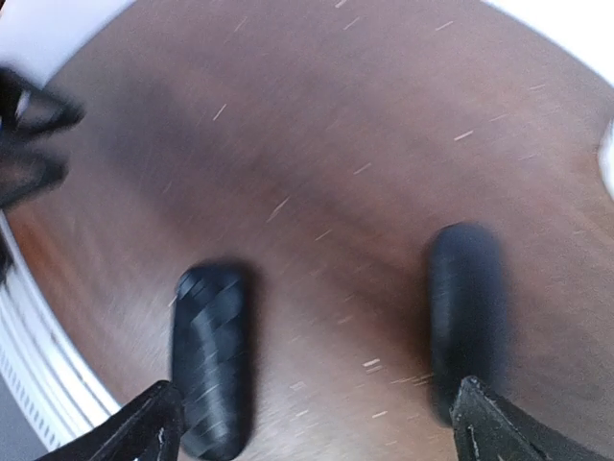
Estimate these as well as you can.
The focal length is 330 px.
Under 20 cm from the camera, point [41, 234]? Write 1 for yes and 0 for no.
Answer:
0
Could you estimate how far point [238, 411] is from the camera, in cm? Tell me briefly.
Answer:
Maybe 21 cm.
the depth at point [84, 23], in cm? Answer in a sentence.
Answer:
The depth is 39 cm.
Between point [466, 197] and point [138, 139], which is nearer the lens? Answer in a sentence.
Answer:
That's point [466, 197].
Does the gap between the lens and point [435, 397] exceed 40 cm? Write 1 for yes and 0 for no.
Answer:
0
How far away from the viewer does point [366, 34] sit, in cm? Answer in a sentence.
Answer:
That's 35 cm.
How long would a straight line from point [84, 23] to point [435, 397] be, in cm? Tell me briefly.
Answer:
Just about 71 cm.
